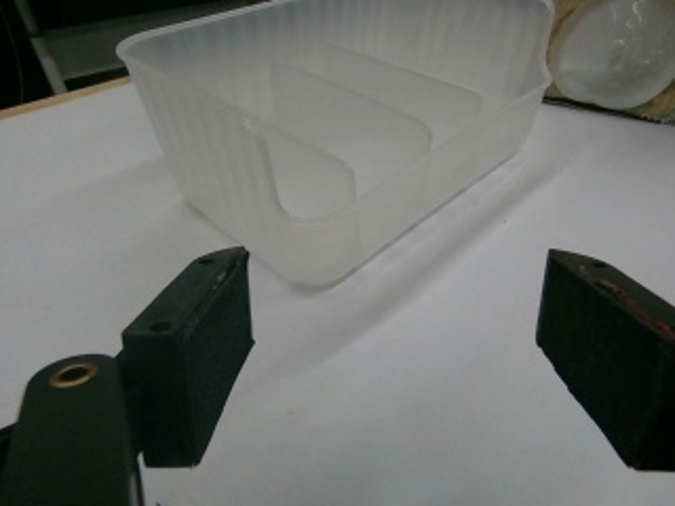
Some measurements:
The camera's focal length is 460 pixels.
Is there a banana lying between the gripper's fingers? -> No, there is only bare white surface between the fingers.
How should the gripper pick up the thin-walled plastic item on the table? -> Grip one of its walls gently so the thin plastic doesn't bend or crack.
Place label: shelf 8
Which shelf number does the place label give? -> Shelf 8
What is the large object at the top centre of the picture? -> A translucent plastic bin with dividers
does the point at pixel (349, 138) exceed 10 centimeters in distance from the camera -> Yes
